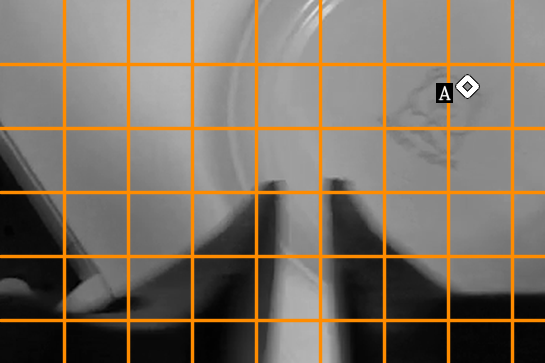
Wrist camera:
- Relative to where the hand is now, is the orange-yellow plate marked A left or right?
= right
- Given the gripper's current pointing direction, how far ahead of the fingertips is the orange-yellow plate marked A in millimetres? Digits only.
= 122
